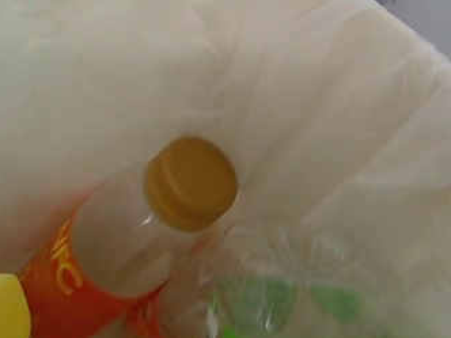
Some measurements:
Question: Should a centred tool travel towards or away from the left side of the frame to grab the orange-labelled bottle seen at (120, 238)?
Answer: Towards

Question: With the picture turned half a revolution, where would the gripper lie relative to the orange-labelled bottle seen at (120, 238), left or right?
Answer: Left

